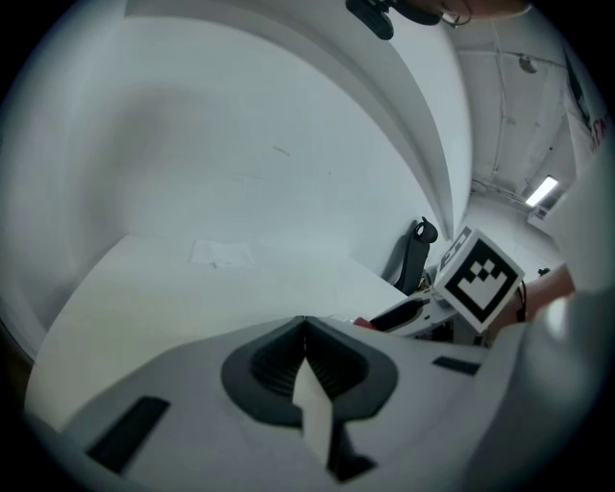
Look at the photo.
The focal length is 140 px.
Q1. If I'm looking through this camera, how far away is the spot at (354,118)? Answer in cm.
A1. The spot at (354,118) sits about 38.5 cm away.

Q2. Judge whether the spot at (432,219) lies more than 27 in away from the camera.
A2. yes

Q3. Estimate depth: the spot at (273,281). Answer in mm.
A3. I'd say 296 mm.

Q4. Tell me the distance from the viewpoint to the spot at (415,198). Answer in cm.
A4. I'd say 85.0 cm.

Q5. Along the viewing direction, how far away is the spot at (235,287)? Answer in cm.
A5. It's roughly 24.0 cm from the lens.

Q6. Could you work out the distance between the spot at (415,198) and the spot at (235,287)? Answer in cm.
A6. Best guess: 114.6 cm.

